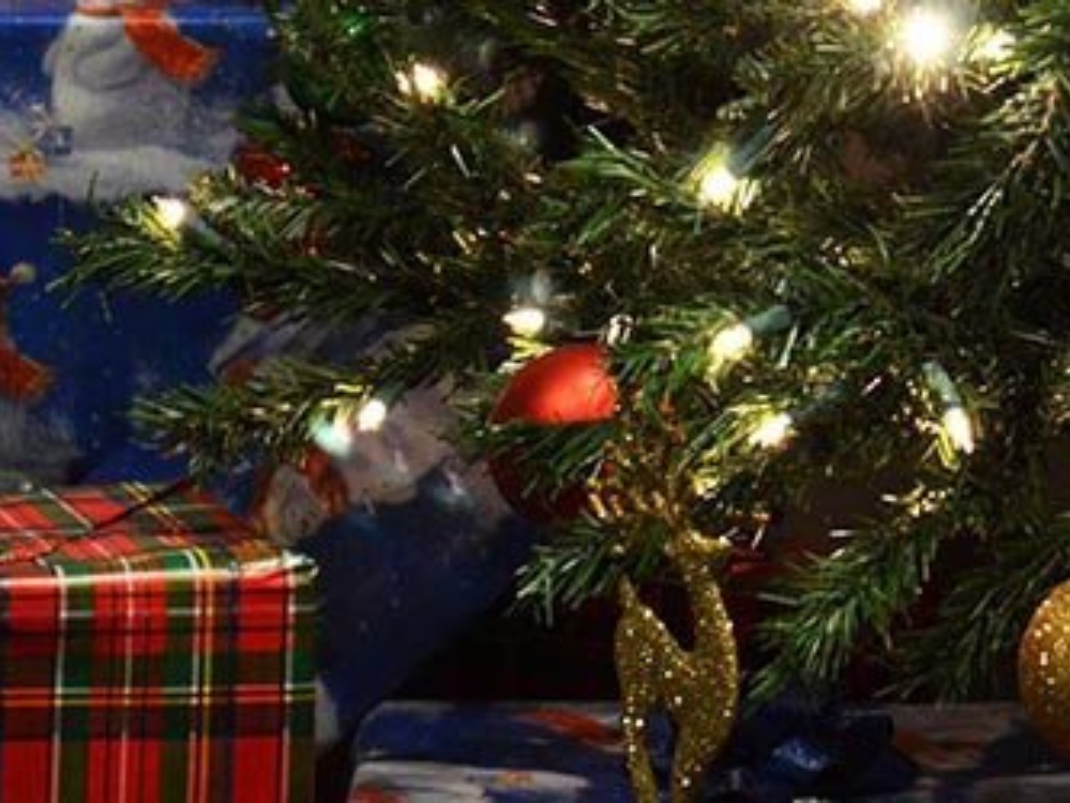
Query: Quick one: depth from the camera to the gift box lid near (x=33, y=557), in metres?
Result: 1.90 m
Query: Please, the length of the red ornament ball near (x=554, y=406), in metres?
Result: 0.06 m
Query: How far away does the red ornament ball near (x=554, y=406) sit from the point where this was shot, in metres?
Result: 1.89 m
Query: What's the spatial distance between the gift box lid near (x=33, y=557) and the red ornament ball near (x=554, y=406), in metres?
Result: 0.18 m
